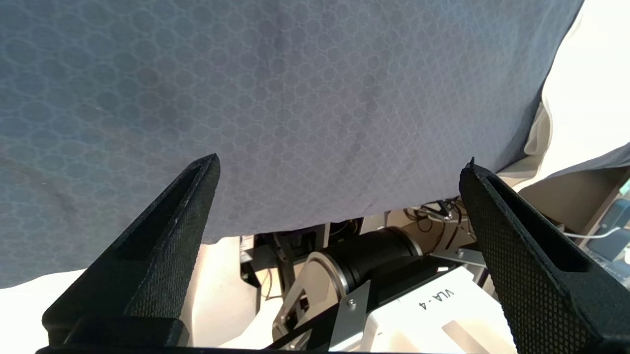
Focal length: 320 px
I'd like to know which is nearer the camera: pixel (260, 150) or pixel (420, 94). pixel (260, 150)
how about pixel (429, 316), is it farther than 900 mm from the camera no
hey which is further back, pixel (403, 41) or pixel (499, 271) pixel (403, 41)
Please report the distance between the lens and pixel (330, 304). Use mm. 499
